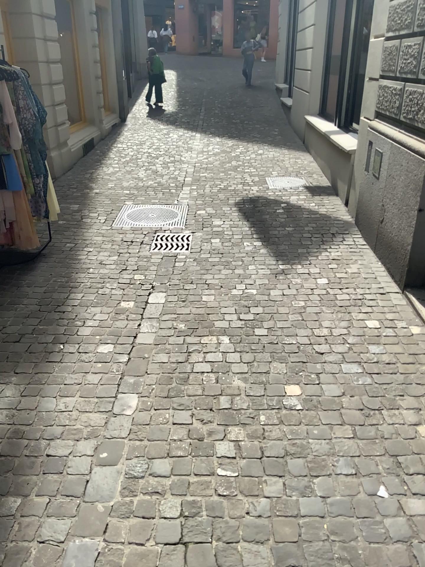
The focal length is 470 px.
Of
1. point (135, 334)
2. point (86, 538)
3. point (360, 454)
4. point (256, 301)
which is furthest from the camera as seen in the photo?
point (256, 301)

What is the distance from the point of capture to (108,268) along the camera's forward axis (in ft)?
13.1

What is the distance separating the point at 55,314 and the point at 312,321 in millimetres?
1755

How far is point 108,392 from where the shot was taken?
8.11ft

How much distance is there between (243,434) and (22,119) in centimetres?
309

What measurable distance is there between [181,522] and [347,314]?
193 centimetres

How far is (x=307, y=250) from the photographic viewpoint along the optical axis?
438 cm

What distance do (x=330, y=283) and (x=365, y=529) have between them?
2197mm

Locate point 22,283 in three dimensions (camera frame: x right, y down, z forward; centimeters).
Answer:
(-149, 5, 370)

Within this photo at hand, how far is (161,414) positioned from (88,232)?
287 centimetres

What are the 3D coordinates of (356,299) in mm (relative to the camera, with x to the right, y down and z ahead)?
(1062, 159, 3441)

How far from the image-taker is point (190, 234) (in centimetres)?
473

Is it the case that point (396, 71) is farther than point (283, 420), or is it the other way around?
point (396, 71)

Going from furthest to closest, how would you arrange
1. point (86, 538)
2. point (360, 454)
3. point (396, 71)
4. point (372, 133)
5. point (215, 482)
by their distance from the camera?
point (372, 133) > point (396, 71) > point (360, 454) > point (215, 482) > point (86, 538)

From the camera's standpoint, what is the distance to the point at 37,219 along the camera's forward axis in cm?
441

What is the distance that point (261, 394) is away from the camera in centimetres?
245

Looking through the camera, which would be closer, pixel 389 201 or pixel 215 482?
pixel 215 482

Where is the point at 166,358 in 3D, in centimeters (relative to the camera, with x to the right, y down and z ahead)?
(-27, 48, 277)

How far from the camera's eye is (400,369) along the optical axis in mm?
2637

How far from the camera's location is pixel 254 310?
3.31 m

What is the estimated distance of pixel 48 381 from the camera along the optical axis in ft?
8.36

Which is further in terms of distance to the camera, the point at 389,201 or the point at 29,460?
the point at 389,201

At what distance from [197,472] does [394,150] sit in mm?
2999
